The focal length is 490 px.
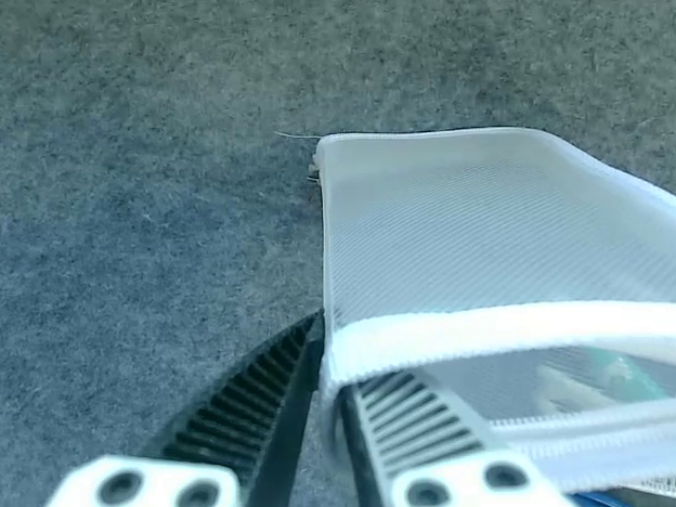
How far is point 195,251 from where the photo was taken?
279mm

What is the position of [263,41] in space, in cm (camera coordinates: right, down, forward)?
(-4.8, -13.6, 31.4)

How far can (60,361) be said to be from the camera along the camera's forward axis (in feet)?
0.87

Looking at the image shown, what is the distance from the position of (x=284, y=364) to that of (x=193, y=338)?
166 millimetres

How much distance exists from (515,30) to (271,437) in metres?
0.31

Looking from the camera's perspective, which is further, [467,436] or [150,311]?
[150,311]

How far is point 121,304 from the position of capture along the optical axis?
272 millimetres

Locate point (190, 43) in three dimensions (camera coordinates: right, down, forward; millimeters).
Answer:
(-96, -135, 316)

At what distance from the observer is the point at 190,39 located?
0.32 m

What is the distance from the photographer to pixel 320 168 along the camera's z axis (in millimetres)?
280

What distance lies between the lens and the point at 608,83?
0.971 ft

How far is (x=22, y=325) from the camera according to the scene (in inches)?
10.67

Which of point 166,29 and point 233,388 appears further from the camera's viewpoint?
point 166,29

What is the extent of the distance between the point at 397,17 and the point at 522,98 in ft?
0.31

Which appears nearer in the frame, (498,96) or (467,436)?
(467,436)

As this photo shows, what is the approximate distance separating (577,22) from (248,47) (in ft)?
0.69

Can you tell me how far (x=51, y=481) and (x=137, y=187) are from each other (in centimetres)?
16.2

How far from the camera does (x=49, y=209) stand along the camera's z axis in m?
0.29

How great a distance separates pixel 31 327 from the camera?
10.65 inches

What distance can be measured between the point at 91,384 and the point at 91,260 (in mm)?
69

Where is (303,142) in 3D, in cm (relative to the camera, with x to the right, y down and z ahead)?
(-2.1, -6.7, 29.5)
